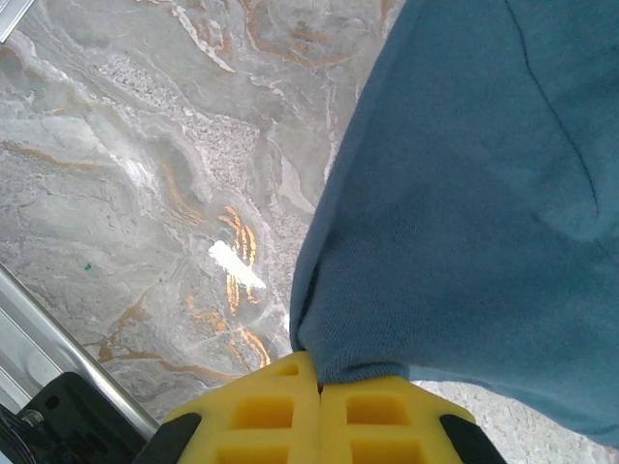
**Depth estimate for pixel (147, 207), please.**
20.1 cm.

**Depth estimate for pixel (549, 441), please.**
19.3 cm.

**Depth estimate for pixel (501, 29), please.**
16.1 cm.

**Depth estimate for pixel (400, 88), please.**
15.6 cm.

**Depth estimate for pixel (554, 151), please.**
16.2 cm.

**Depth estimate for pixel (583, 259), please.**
16.5 cm.

